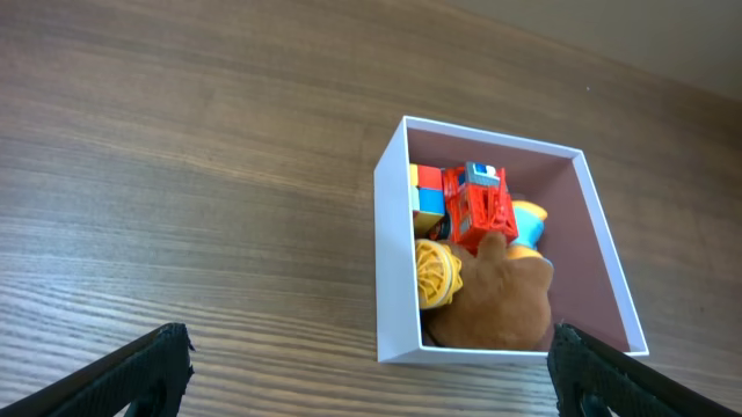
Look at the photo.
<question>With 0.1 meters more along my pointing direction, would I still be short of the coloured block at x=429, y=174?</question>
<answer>yes</answer>
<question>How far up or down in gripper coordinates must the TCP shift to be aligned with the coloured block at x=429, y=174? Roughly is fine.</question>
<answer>down 0.05 meters</answer>
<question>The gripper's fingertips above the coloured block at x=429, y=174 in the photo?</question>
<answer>no</answer>
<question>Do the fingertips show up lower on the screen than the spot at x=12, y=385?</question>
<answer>no</answer>
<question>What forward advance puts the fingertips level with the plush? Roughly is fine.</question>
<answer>0.14 meters</answer>
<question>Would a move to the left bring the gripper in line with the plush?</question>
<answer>no</answer>
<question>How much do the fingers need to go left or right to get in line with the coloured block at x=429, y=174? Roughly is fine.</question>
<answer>right 0.05 meters</answer>
